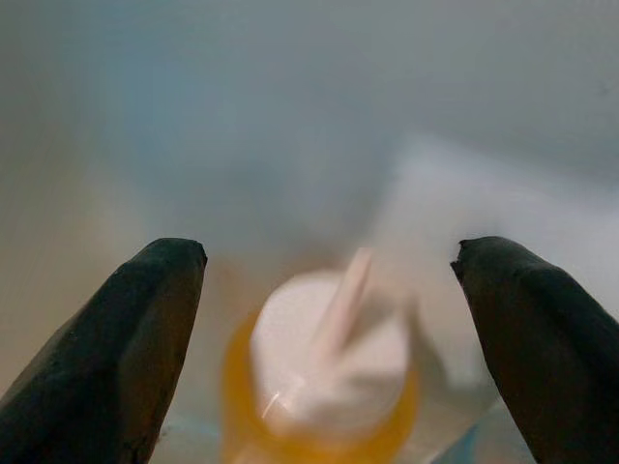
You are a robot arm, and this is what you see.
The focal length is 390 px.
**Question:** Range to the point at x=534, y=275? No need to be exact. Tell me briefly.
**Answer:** 73mm or so.

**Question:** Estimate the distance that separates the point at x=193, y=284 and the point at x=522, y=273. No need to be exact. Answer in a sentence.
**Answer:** It comes to 68mm.

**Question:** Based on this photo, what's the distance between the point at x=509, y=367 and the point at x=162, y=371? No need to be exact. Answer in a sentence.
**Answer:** They're about 66mm apart.

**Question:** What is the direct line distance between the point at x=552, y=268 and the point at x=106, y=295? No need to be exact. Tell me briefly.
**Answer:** 83mm or so.

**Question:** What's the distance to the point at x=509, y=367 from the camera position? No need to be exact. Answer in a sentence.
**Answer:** It's roughly 75mm from the lens.

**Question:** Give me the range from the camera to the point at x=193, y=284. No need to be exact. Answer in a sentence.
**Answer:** I'd estimate 85mm.

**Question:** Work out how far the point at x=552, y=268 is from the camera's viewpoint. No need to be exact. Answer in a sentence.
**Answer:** It's roughly 75mm from the lens.

